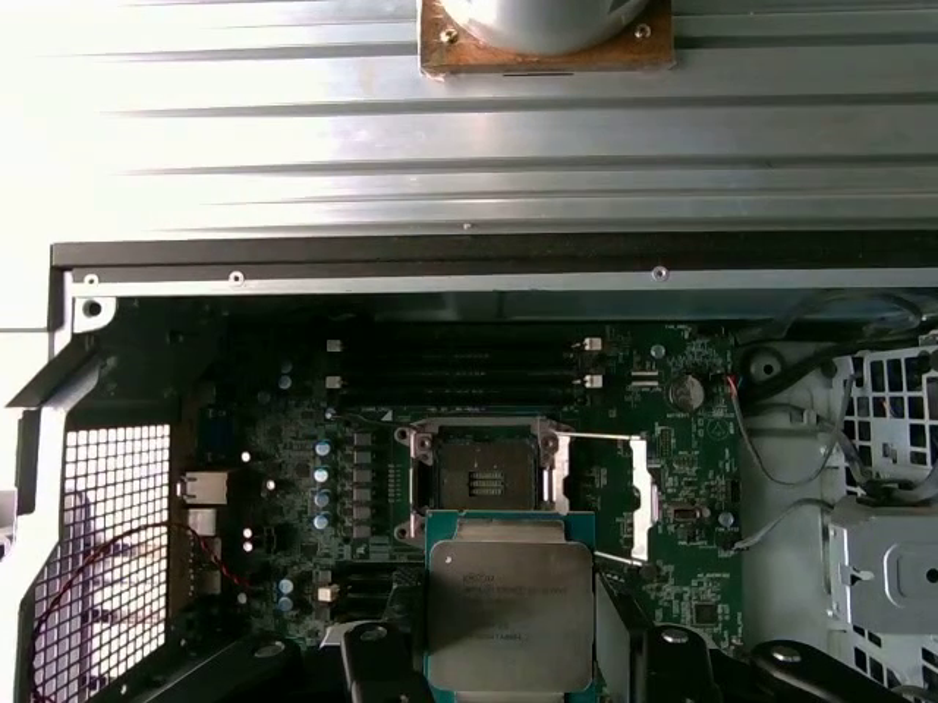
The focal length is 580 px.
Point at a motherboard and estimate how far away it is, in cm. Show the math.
Location: (349, 431)
Edges: (229, 484), (739, 487)
Span in pixels = √((739 − 229)² + (487 − 484)²) = 510 px
True span ≈ 28.3 cm
Distance = focal length × true span ÷ span in pixels = 580 × 28.3 ÷ 510 = 32.2 cm
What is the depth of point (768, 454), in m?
0.341
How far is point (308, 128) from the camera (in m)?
0.368
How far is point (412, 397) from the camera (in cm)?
33.4
